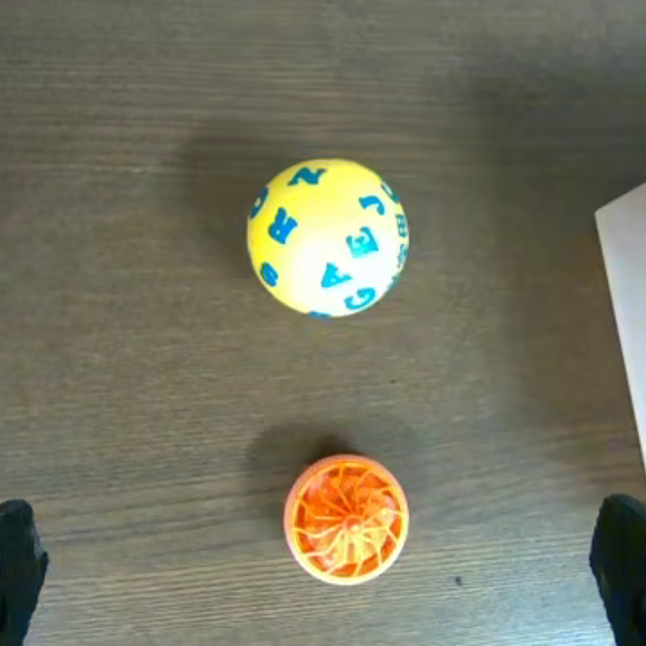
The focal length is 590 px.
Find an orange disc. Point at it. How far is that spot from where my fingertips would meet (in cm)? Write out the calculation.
Where the fingertips would meet: pixel (318, 531), depth ≈ 9.5 cm
Orange disc: pixel (347, 508), depth ≈ 23.7 cm
Ahead = object depth - fingertip depth = 23.7 - 9.5 = 14.2 cm
Right of the fingertips ≈ 1.0 cm
Down from the fingertips ≈ 4.1 cm
Distance = √(ahead² + right² + down²) = √(14.2² + 1.0² + 4.1²) = 14.8 cm
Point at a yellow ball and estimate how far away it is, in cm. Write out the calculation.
Position in the image: (327, 214)
Edge pixels: (248, 238), (408, 238)
Size in pixels = 408 - 248 = 160 px
True size ≈ 6.3 cm
Depth = focal length × true size / size in pixels = 590 × 6.3 / 160 = 23.2 cm
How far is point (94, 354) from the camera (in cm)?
26.0
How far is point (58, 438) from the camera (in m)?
0.253
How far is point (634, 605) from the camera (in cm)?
8.5
